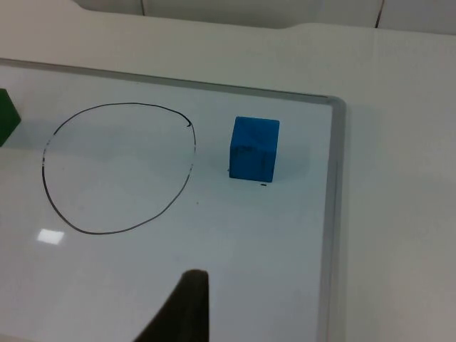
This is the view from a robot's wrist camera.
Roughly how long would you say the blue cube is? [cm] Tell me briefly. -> It measures roughly 6.8 cm.
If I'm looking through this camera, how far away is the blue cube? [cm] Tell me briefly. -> 44.7 cm, roughly.
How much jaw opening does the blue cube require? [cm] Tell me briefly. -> I'd estimate 4.7 cm.
